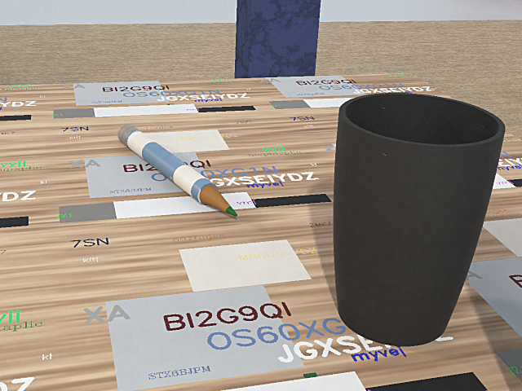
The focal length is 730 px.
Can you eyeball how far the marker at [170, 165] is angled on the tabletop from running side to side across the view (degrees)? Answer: About 56°
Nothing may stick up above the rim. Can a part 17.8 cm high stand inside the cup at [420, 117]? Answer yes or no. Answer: No
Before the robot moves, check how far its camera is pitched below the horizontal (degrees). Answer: About 25°
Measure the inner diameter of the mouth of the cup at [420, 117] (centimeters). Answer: About 5.9 cm
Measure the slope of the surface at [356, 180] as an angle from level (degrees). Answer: About 88°
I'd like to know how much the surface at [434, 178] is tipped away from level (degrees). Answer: About 89°
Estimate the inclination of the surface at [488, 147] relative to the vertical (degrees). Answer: About 0°
